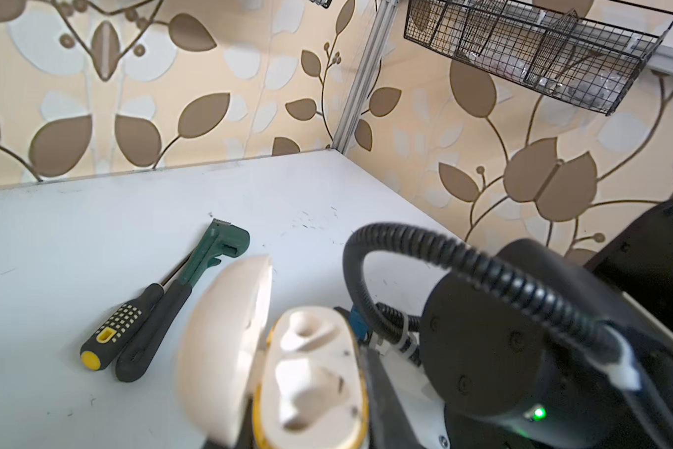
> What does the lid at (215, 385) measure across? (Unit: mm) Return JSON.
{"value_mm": 16}
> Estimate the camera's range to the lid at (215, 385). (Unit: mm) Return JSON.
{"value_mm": 64}
